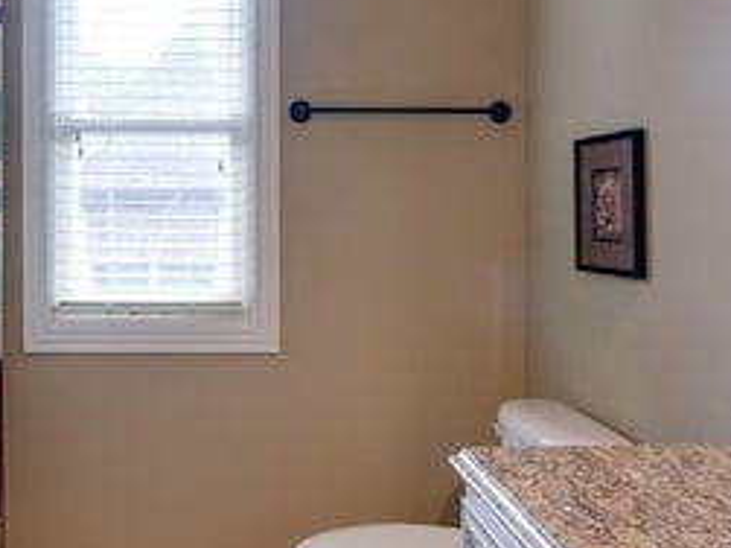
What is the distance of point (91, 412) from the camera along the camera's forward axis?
8.81 feet

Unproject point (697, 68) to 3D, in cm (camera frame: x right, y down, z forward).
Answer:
(65, -42, 188)

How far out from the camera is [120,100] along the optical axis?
2600 mm

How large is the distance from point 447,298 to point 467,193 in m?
0.32

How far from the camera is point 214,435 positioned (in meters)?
2.76

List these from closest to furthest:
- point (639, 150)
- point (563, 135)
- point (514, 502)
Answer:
point (514, 502) → point (639, 150) → point (563, 135)

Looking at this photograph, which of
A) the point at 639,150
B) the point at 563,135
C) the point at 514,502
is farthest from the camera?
the point at 563,135

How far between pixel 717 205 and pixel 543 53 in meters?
0.97

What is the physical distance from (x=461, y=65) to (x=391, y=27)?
0.79ft

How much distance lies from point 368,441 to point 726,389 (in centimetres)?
121

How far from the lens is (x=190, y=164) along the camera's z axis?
2663mm

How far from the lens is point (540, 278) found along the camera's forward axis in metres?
2.75

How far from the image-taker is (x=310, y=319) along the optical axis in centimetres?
276

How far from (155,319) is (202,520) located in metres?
0.61

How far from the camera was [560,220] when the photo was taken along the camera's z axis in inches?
102

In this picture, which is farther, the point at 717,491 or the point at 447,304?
the point at 447,304

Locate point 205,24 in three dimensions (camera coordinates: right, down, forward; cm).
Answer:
(-48, -75, 262)

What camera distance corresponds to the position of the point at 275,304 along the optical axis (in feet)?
8.93

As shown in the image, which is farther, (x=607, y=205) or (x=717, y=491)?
(x=607, y=205)

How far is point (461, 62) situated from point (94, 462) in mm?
1616

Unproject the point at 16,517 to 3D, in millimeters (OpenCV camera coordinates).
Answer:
(-1043, 714, 2696)

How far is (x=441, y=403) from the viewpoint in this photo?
285 centimetres
